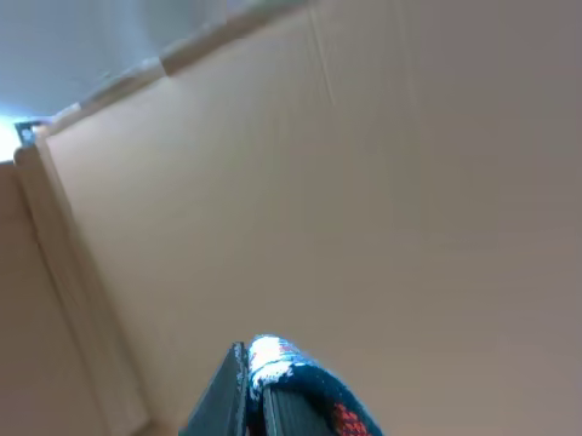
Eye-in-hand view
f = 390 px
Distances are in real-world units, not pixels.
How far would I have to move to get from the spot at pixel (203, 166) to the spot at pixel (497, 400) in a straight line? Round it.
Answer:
around 20 inches
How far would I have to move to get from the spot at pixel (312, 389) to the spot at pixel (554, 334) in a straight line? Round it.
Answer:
around 18 inches
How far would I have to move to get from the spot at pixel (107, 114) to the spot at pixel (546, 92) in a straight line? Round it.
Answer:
around 28 inches
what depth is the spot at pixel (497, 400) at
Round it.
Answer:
around 19 inches
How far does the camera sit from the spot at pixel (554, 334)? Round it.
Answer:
around 17 inches
